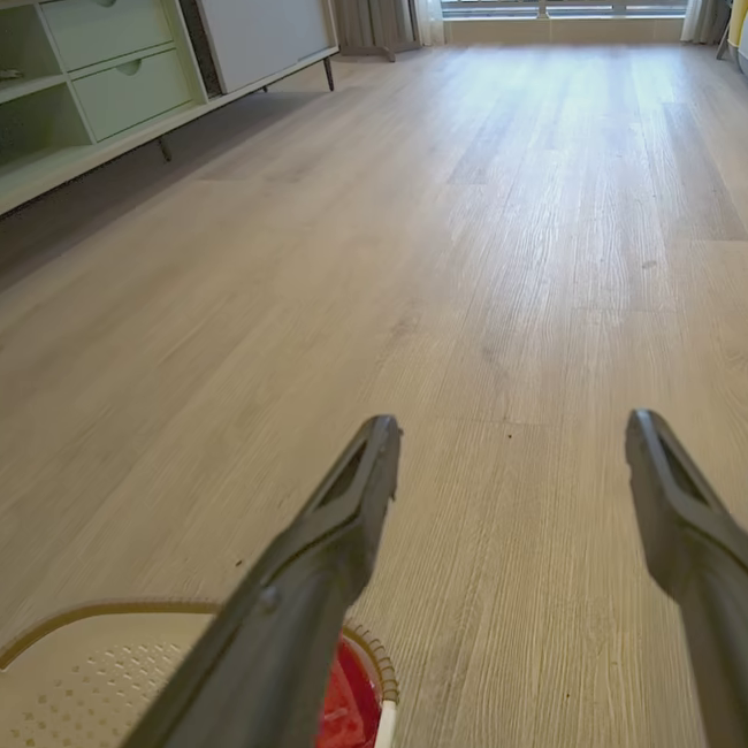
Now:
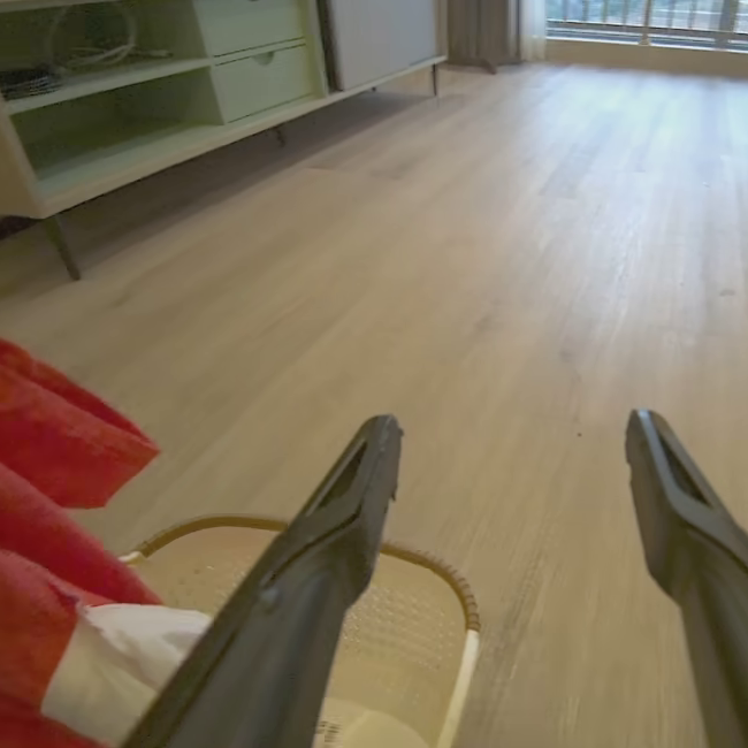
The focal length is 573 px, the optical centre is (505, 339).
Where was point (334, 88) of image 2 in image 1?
[215, 92]
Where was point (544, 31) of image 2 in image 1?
[440, 13]
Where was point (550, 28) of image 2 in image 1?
[446, 9]
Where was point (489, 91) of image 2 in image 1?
[389, 80]
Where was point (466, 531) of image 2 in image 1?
[397, 564]
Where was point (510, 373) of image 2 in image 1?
[433, 379]
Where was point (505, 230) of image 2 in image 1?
[417, 225]
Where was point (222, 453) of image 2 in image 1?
[115, 518]
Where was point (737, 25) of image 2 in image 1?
out of view
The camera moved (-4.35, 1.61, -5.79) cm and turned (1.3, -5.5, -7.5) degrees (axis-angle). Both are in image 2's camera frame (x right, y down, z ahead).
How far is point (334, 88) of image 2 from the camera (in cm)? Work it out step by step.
In image 1: (215, 92)
Lens distortion: small
With the camera's turn undone = (215, 92) rotated by (-1.3, 5.5, 7.5) degrees = (315, 86)
Parallax in x = 315 - 334 = -19 px
Pixels from centre = 315 - 505 = -190 px
Depth = (focal length · move right - pixels from centre · move ahead) / parallax = (573 · (-4.35) - (-190) · (-5.79)) / (-19) = (-2492.55 - 1100.1) / (-19) = -3592.65 / (-19) = 189.1 cm
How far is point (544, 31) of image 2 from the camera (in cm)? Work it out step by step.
In image 1: (440, 13)
Lens distortion: small
With the camera's turn undone = (440, 13) rotated by (-1.3, 5.5, 7.5) degrees = (537, 29)
Parallax in x = 537 - 544 = -7 px, too small to triangulate
Depth ≈ 365.5 cm
